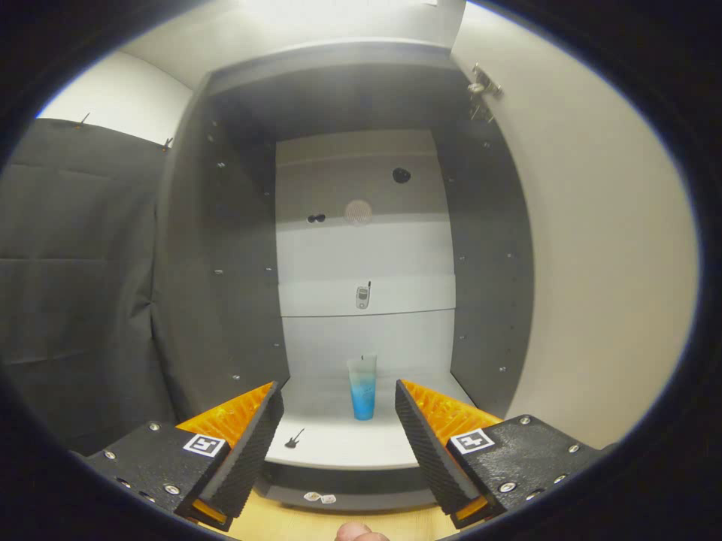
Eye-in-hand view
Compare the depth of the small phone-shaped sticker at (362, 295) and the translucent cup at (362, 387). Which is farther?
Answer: the small phone-shaped sticker
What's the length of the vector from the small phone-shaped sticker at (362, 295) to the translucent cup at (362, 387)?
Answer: 0.196 m
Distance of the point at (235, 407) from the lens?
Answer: 0.095 m
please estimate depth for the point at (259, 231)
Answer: 0.399 m
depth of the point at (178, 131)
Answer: 0.183 m
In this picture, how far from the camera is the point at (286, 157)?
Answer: 0.474 m
